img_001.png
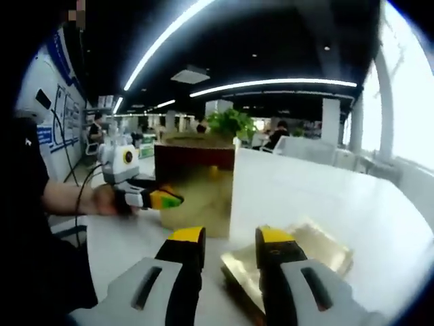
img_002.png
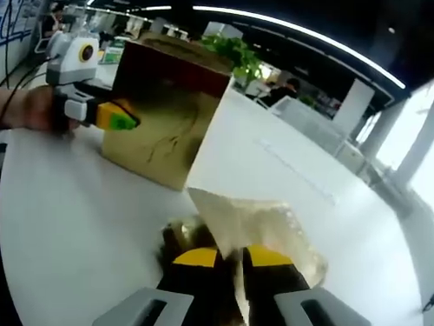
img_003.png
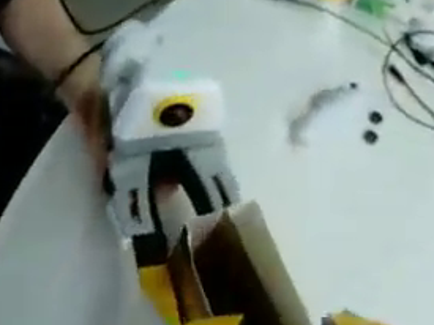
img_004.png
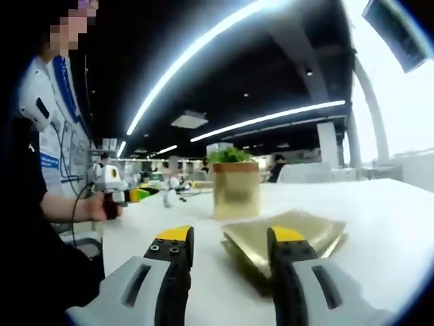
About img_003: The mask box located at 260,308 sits 4.7 inches from the camera.
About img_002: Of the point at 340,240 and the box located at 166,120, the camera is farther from the point at 340,240.
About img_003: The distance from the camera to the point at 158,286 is 7.7 inches.
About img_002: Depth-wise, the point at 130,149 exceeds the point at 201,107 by 1.3 inches.
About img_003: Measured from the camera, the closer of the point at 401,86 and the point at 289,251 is the point at 289,251.
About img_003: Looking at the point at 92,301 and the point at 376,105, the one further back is the point at 376,105.
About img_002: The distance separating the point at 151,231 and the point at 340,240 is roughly 13.2 inches.
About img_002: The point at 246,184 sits 12.4 inches from the camera.
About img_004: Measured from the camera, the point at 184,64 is 84.6 inches away.
